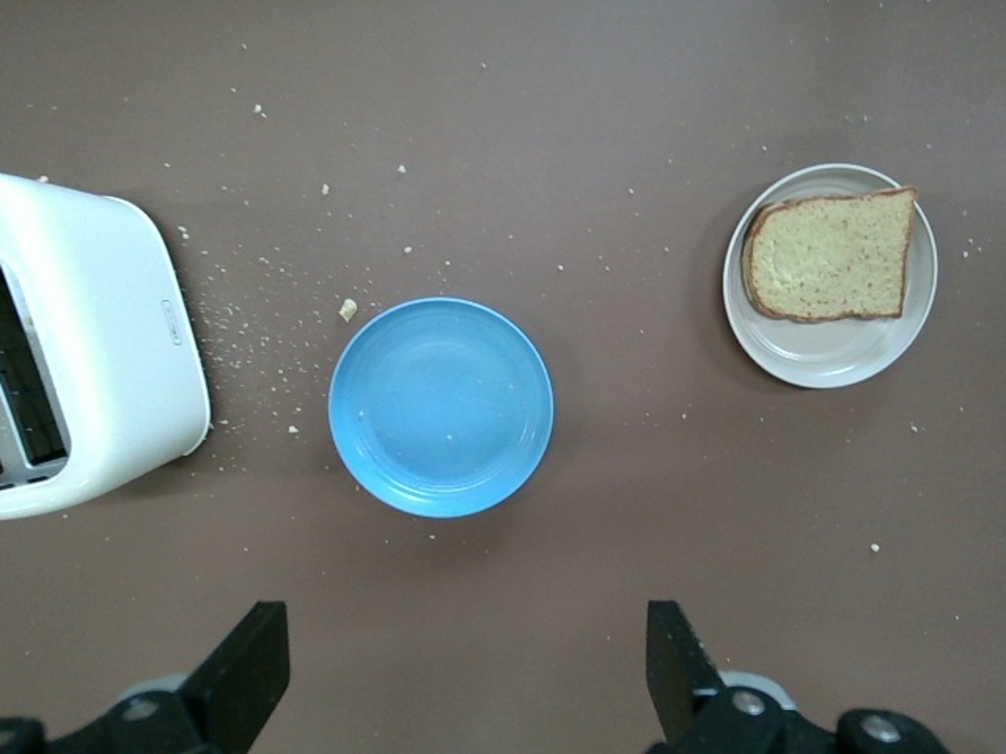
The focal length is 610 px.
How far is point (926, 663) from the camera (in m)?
0.62
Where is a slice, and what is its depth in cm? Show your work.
Position in the image: (822, 258)
Opposite edges: (742, 260), (907, 252)
Size in the image = √((907 - 742)² + (260 - 252)²) = 165 px
Actual size ≈ 14.2 cm
Depth = focal length · actual size / size in the image = 610 · 14.2 / 165 = 52.5 cm
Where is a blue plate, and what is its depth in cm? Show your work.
Position in the image: (442, 388)
Opposite edges: (329, 408), (552, 408)
Size in the image = 552 - 329 = 223 px
Actual size ≈ 19.8 cm
Depth = focal length · actual size / size in the image = 610 · 19.8 / 223 = 54.2 cm
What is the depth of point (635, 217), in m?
0.55
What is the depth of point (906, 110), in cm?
54.6
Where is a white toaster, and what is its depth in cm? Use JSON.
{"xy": [102, 380], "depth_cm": 40.6}
